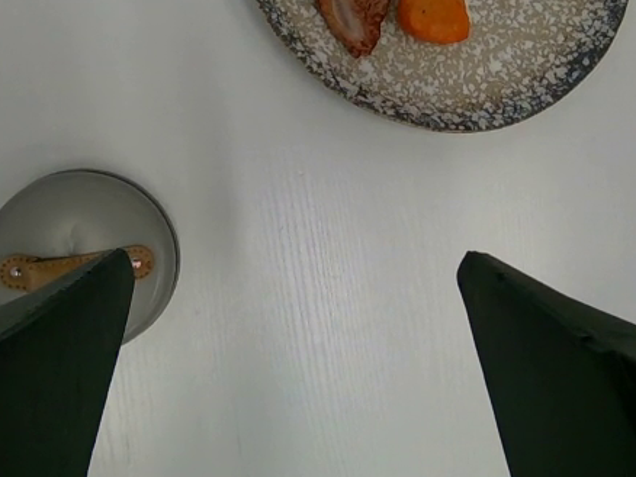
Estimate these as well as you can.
**If arms enter from the left and right edges of the photo and the nearer arm always does the grasp, should the left arm take the speckled plate at <545, 15>?
a: no
b: yes**
a

**When adding a border on one side to centre the speckled plate at <545, 15>, which side is left without a border, right or left?
a: right
b: left**
b

